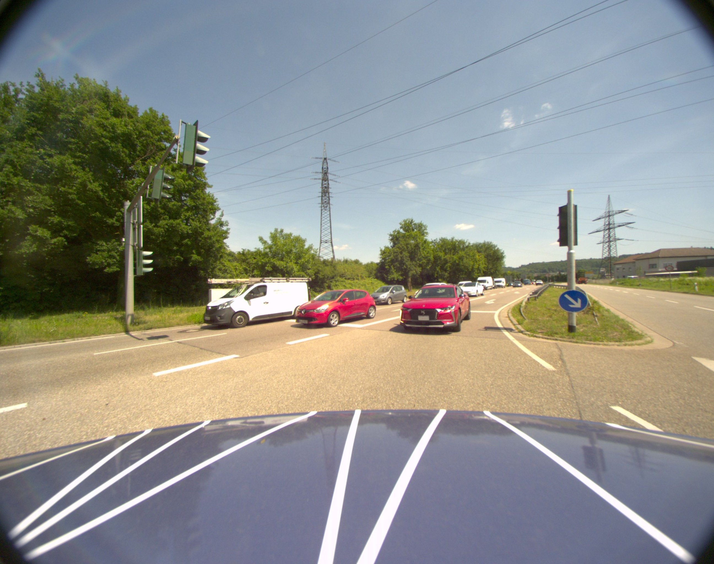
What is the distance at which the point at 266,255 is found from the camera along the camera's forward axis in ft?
89.5

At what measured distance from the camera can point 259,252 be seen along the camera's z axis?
26.7 meters

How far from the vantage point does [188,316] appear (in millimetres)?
14268

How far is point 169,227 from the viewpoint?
15.7m

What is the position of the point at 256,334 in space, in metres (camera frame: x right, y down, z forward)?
(-3.90, 1.88, 9.57)

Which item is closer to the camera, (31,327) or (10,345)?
(10,345)

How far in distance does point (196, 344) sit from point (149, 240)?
11324 millimetres

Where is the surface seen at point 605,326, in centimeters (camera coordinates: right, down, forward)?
(771, 129, 782)

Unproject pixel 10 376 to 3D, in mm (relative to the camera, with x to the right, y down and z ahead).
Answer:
(-7489, 1965, 5394)

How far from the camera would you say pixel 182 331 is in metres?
11.2

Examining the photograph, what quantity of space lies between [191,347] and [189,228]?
1368 cm

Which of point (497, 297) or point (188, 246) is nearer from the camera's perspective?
point (188, 246)

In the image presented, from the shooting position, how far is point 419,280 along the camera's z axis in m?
64.9

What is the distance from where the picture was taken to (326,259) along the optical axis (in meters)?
35.6

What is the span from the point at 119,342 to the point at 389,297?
16.0 meters

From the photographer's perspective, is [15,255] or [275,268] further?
[275,268]

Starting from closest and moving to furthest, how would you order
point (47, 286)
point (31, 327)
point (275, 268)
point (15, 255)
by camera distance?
point (31, 327), point (15, 255), point (47, 286), point (275, 268)

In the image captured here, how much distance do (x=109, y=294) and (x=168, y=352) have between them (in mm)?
19146

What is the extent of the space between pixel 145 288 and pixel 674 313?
1316 inches

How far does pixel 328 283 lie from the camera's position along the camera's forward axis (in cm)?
3296

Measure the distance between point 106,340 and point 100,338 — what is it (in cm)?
43

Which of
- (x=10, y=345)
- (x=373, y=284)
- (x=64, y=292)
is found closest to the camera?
(x=10, y=345)

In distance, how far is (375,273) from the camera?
49.5 m
